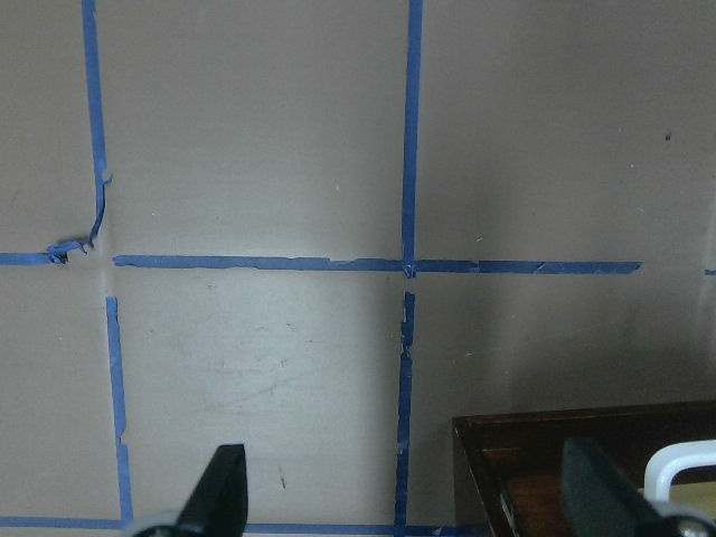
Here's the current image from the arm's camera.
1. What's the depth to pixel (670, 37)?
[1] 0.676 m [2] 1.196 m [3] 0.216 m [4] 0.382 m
4
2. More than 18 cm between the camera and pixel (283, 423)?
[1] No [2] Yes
2
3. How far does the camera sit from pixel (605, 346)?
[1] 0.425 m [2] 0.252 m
1
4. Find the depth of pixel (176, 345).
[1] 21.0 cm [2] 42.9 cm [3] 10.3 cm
2
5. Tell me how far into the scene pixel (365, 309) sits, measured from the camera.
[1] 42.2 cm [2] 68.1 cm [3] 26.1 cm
1
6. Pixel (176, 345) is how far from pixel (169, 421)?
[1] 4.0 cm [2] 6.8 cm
2
